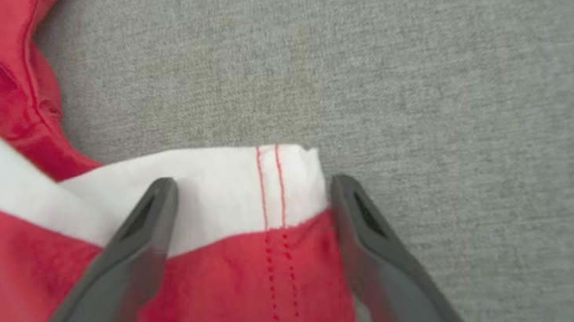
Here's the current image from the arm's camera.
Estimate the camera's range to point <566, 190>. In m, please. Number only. 0.108
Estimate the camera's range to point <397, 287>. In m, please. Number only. 0.075
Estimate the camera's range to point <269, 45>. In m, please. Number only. 0.133
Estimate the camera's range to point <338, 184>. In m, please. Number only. 0.106
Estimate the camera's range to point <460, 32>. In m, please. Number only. 0.125
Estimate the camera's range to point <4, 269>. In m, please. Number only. 0.090
